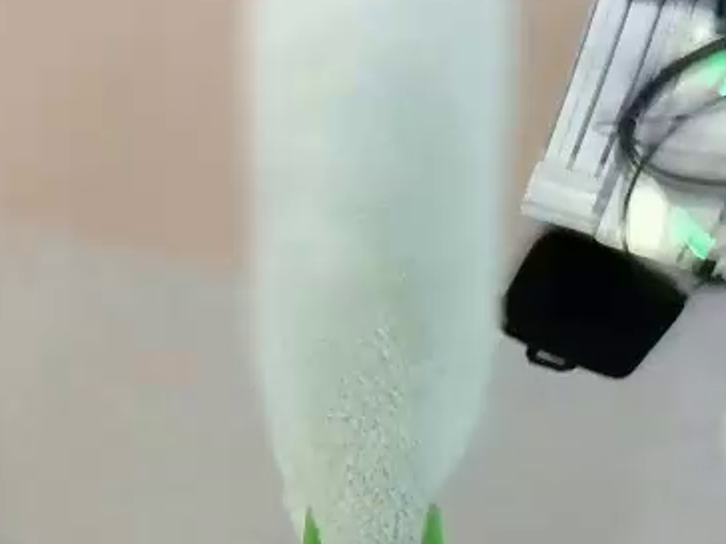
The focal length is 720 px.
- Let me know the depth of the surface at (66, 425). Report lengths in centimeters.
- 185.5 cm
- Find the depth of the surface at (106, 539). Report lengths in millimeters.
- 2084 mm
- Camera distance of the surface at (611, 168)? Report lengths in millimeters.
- 655 mm
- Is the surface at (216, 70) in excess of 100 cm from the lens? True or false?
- False
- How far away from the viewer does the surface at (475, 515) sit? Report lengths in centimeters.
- 196.4 cm
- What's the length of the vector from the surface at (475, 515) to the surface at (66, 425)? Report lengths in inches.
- 46.7 in
